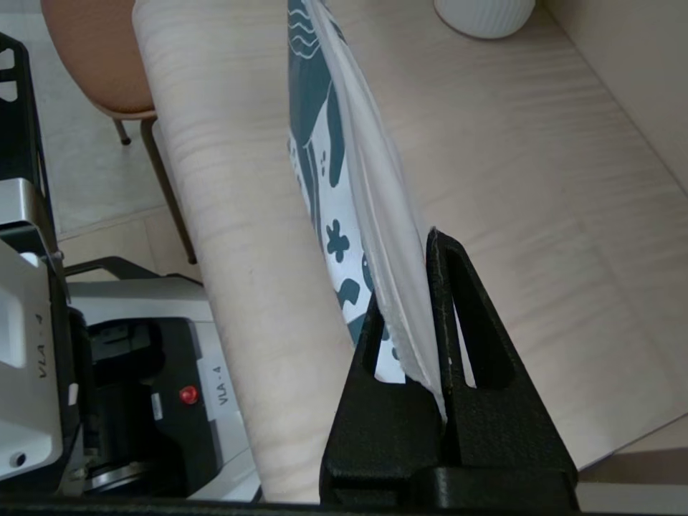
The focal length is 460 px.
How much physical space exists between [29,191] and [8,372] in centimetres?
21.9

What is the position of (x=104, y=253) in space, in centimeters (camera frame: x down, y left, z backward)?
(-1.1, 61.0, -124.1)

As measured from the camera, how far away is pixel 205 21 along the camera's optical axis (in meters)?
0.399

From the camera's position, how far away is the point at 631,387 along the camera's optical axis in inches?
10.10

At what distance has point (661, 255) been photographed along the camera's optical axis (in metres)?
0.302

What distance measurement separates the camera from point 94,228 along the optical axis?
1.277 meters

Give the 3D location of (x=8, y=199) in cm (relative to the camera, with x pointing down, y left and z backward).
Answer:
(-5.9, 33.6, -49.5)

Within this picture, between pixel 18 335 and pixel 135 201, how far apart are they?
97.8 cm

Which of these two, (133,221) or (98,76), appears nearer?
(98,76)

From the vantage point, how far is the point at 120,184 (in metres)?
1.343

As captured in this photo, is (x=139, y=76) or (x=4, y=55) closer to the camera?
(x=4, y=55)

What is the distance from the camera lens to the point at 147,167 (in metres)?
1.378

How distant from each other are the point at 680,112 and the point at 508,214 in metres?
0.152

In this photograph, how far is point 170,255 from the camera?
4.063ft

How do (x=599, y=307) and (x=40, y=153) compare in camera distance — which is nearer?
(x=599, y=307)

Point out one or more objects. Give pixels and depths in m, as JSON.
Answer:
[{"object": "small white label", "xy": [217, 385], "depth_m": 0.796}, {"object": "red button", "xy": [188, 393], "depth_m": 0.790}]

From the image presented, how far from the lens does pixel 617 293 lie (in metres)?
0.288

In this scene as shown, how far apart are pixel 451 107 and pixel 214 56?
0.195m
